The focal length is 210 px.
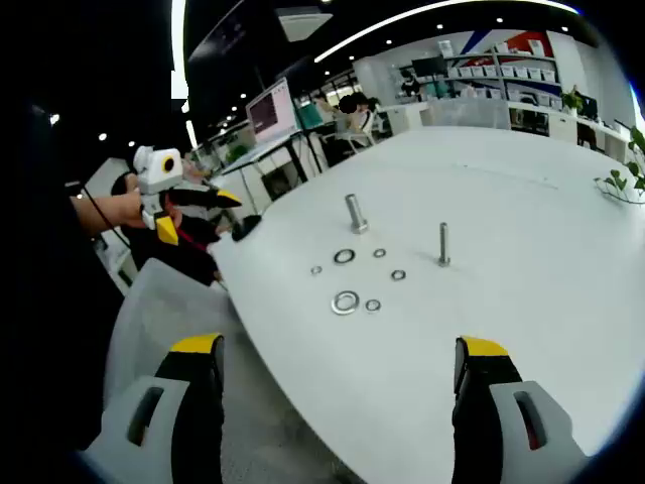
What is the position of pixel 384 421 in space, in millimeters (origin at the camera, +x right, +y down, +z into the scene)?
(45, 144, 129)

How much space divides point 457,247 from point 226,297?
1.267 feet

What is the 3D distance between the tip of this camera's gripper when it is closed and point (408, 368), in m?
0.089

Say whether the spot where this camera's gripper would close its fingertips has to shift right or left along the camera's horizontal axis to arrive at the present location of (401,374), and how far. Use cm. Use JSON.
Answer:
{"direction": "right", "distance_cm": 6.0}

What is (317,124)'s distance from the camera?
1.666m

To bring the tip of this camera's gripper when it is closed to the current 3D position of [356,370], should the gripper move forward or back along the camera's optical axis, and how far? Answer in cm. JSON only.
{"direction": "forward", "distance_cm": 5.3}

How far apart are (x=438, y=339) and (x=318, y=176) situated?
651 mm

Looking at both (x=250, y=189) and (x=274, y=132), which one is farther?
(x=250, y=189)

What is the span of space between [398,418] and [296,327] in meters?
0.160

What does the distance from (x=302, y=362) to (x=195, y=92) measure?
4712 millimetres

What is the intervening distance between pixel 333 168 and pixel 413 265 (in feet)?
1.881

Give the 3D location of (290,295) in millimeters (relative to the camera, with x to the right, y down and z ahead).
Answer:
(-55, 69, 295)

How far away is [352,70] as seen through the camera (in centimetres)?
324.7

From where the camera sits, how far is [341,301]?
10.01 inches

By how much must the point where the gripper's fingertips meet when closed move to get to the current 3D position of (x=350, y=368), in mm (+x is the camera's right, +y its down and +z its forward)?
(16, 54, 57)

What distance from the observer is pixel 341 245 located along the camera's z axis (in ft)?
1.144

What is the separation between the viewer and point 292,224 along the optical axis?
0.479m

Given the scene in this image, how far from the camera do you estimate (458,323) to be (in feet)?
0.569

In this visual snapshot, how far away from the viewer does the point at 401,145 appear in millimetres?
708

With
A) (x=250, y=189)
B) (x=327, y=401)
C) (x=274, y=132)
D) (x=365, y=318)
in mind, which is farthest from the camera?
(x=250, y=189)

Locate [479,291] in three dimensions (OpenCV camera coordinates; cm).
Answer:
(16.2, 4.8, 18.7)

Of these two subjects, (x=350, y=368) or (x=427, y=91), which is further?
(x=427, y=91)

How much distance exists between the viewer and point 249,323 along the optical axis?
0.912 ft

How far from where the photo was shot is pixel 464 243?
0.249 metres

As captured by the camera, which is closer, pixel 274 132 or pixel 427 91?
pixel 274 132

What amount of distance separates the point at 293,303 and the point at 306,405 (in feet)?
0.473

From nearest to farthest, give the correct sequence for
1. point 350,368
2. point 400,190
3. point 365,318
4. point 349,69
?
point 350,368
point 365,318
point 400,190
point 349,69
